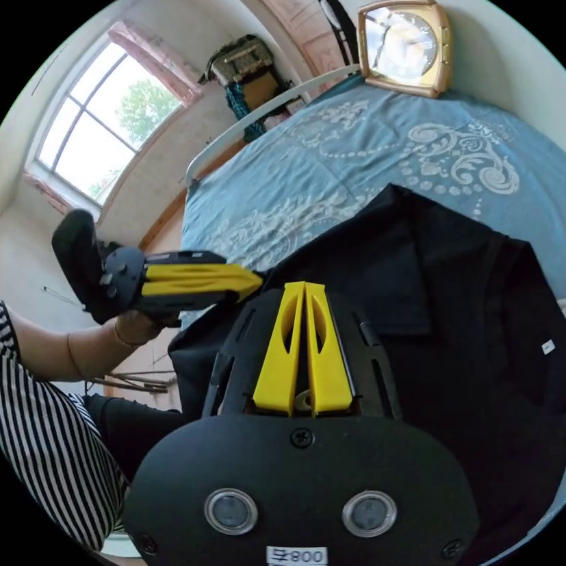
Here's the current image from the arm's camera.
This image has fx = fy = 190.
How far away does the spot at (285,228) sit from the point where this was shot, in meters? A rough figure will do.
Approximately 0.37 m.
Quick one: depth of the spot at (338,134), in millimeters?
Looks like 432 mm.
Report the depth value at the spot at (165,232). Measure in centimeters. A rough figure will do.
Somewhere near 310 cm.
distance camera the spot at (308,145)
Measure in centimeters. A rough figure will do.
Roughly 48 cm from the viewpoint.
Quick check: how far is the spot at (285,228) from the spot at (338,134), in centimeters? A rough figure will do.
Around 35 cm, point to point.
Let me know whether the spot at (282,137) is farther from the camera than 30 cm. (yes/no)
yes
